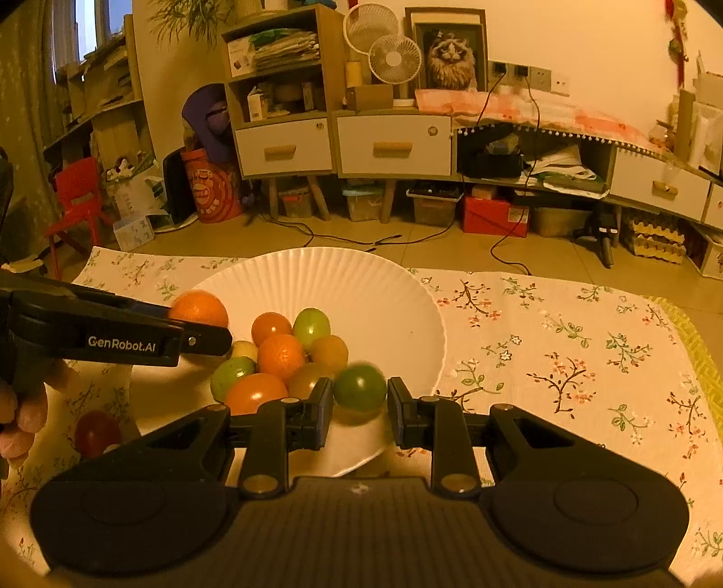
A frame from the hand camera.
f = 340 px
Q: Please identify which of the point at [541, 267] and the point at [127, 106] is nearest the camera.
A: Between the point at [541, 267] and the point at [127, 106], the one that comes first in depth is the point at [541, 267].
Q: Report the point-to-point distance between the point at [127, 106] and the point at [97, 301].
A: The point at [97, 301] lies at a distance from the point at [127, 106] of about 190.1 cm.
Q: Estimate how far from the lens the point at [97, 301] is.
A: From the look of it, the point at [97, 301] is 16.7 cm from the camera.
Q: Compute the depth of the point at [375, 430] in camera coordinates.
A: The point at [375, 430] sits 15.6 cm from the camera.
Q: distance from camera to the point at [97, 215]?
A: From where the picture was taken, the point at [97, 215] is about 118.1 cm away.
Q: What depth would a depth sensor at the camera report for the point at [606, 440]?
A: The distance between the lens and the point at [606, 440] is 15.5 cm.
